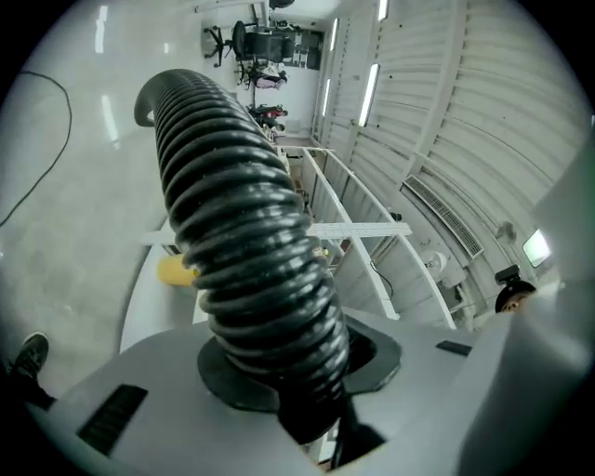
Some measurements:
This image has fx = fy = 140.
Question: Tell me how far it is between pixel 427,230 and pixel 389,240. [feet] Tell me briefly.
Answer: Looks like 2.4ft.

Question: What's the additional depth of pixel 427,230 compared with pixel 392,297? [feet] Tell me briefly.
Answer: 0.9ft more distance.

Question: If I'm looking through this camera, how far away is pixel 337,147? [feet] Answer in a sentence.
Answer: I'd say 13.2ft.

